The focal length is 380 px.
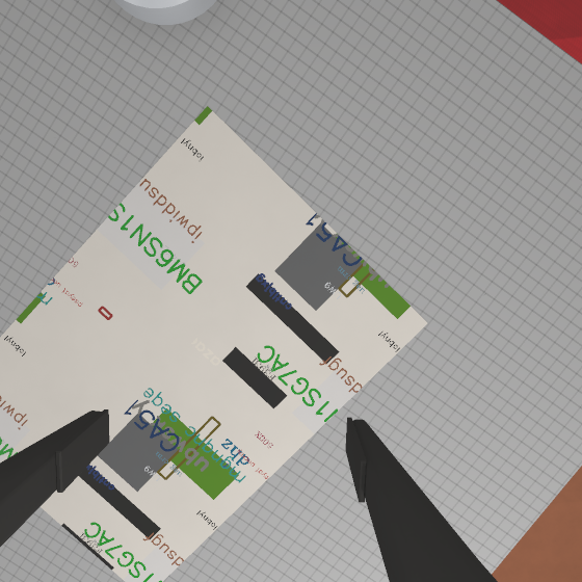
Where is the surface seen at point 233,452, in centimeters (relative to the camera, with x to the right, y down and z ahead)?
(-4.2, 11.7, 27.6)

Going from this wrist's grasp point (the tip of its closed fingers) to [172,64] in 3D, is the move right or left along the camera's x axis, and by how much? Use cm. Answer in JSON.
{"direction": "left", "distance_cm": 5.7}

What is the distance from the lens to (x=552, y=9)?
0.43 meters

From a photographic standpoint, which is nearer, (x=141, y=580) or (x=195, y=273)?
(x=195, y=273)

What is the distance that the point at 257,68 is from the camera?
0.25 meters

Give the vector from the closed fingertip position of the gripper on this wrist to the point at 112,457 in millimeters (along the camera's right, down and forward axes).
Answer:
(-109, 74, 147)

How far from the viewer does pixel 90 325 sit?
26.9 cm

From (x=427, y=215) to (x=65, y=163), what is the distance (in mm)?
248

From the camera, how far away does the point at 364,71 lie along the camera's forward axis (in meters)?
0.25

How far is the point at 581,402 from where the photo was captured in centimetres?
26.7

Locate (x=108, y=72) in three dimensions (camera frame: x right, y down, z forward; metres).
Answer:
(-0.121, -0.145, 0.252)

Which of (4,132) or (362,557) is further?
(362,557)

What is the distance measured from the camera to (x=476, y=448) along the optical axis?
10.72 inches

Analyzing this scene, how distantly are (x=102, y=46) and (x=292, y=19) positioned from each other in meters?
0.13

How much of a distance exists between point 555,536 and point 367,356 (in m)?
1.28

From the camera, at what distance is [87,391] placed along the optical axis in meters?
0.27

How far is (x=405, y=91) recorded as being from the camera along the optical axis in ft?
0.82

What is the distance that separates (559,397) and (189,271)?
0.27 meters

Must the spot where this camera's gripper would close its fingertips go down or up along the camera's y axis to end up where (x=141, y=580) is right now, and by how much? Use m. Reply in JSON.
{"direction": "down", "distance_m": 0.171}

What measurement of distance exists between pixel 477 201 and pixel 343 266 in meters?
0.10

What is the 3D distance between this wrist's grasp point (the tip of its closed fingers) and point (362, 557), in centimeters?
22.6

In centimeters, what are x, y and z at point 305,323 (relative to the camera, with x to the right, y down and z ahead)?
(1.0, 2.3, 26.6)

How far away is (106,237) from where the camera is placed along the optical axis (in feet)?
0.86

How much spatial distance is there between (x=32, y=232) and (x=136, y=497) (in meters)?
0.20
